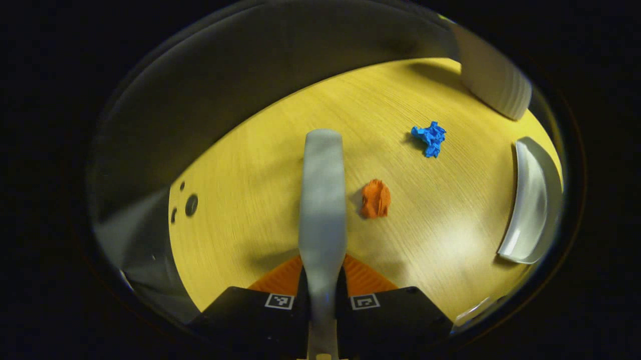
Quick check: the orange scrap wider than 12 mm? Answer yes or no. Yes.
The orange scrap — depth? Approximately 146 mm.
